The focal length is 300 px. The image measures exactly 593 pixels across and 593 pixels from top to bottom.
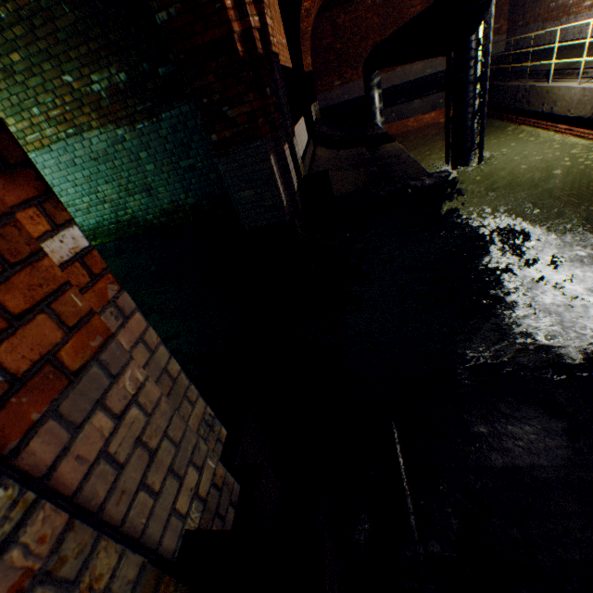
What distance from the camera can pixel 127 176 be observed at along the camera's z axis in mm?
4797

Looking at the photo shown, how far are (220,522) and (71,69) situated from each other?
5491 mm

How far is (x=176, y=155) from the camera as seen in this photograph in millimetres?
4535

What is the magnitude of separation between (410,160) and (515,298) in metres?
5.94

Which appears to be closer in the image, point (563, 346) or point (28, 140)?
point (563, 346)

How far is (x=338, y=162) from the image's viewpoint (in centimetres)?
710

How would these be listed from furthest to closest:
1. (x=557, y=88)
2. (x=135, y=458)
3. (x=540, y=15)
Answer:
(x=540, y=15) > (x=557, y=88) > (x=135, y=458)

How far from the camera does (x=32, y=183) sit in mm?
872

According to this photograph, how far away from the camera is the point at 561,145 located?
8.63 m

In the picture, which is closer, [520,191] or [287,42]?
[287,42]

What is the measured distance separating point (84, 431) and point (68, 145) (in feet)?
18.2

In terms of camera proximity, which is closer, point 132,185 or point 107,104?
point 107,104

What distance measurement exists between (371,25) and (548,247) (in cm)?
1329

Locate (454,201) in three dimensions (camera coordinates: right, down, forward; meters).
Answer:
(2.14, -1.29, 4.02)

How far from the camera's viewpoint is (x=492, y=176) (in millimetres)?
13031

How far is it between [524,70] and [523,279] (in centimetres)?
850

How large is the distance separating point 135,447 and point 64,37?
5.23 meters

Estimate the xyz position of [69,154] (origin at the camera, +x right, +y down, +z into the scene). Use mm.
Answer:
(-3575, -2235, 4660)

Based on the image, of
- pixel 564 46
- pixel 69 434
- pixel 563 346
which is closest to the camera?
pixel 69 434

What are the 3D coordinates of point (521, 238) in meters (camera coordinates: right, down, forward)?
(8.15, -2.10, 10.76)

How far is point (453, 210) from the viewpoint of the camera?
3941 mm

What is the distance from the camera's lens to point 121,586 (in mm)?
678

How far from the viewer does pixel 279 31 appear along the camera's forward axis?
6125 millimetres
